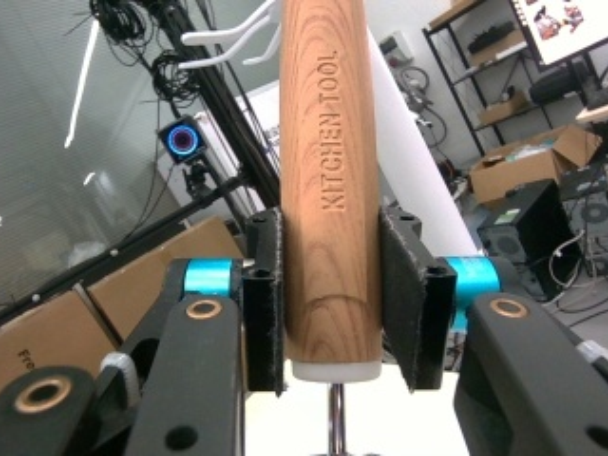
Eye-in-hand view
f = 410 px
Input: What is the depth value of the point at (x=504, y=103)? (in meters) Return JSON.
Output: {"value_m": 2.77}
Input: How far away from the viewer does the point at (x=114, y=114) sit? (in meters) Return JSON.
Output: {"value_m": 2.51}
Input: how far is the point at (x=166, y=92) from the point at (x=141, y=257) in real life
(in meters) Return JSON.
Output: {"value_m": 1.02}
